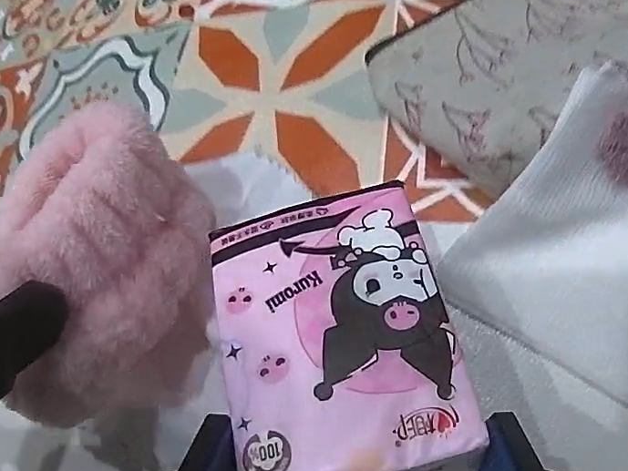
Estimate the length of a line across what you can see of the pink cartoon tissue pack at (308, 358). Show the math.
Physical size ≈ 4.7 cm
Edges: (225, 381), (449, 322)
Size in pixels = √((449 - 225)² + (381 - 322)²) = 232 px
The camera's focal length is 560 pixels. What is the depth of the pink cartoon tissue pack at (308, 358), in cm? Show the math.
Depth = focal length × physical size / size in pixels = 560 × 4.7 / 232 = 11.3 cm
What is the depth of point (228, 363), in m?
0.115
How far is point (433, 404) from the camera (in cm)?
10.4
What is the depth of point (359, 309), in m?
0.116
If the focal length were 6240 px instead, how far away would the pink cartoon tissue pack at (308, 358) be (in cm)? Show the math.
Depth = focal length × physical size / size in pixels = 6240 × 4.7 / 232 = 126.4 cm
